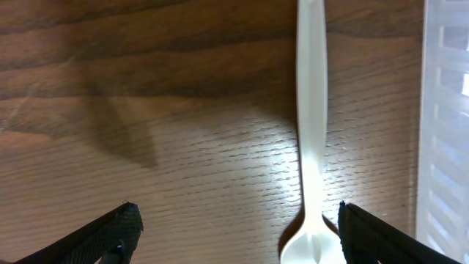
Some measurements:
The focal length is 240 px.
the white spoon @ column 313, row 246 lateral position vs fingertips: 4.5 cm to the right
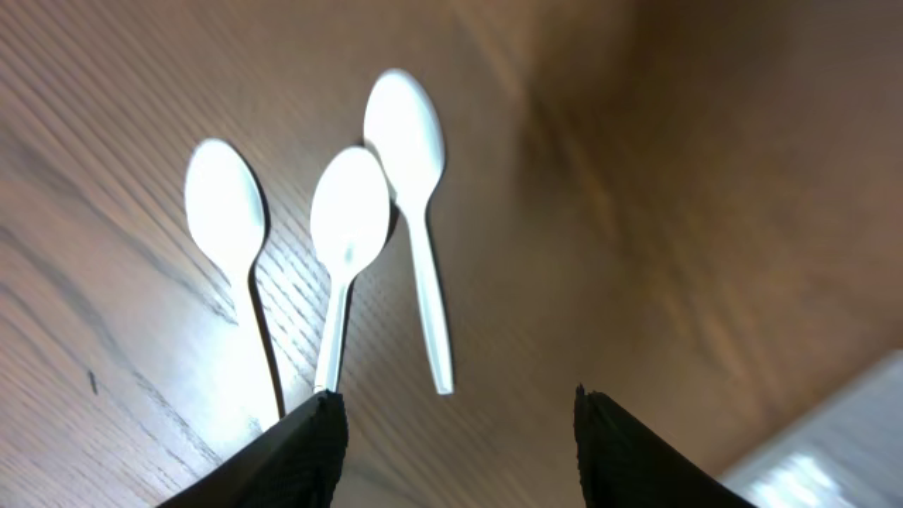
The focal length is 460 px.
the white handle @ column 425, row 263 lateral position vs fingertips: 1.5 cm to the left
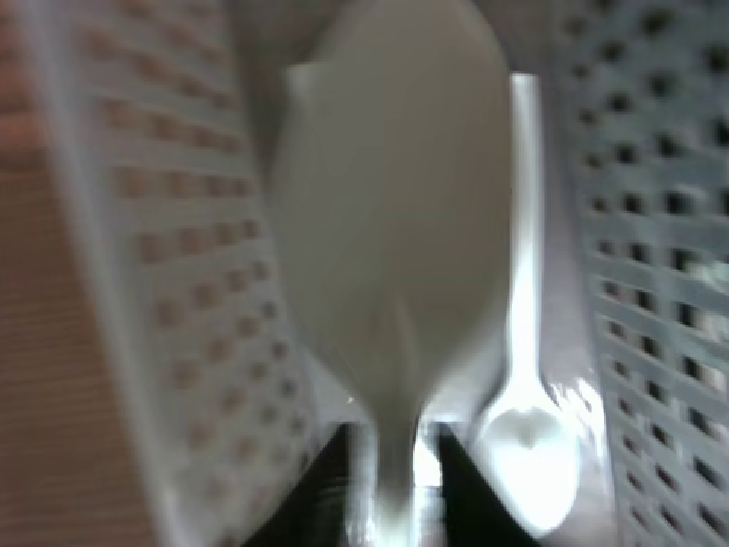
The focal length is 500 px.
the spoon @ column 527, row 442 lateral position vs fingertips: 5.2 cm to the right
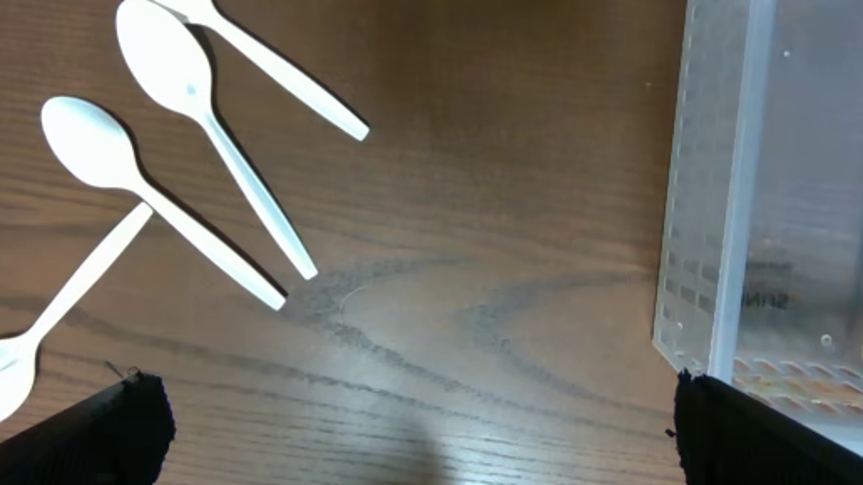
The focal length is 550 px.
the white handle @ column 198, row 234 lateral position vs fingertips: 11.6 cm to the left
